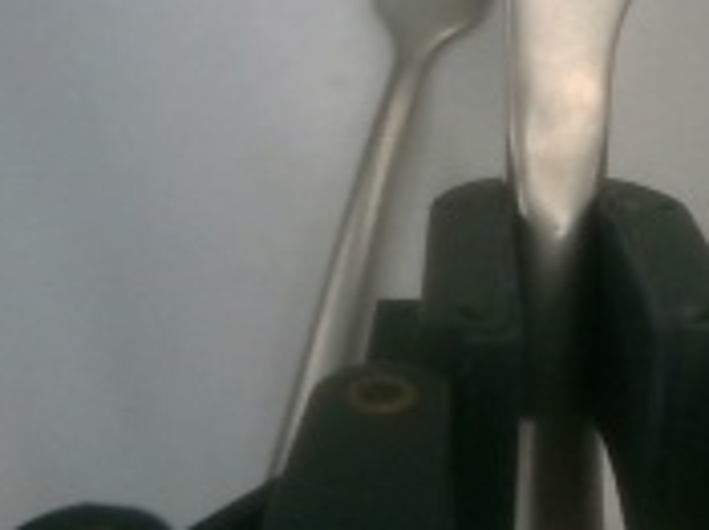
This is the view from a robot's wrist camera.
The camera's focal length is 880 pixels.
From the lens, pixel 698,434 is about 0.072 m away.
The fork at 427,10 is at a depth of 0.160 m.
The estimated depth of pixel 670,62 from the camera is 0.150 m.
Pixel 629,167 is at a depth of 0.149 m.
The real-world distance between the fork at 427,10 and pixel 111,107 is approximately 0.063 m.
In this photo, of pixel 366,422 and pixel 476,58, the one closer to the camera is pixel 366,422.
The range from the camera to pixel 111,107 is 0.172 m.
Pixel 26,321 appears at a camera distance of 0.169 m.
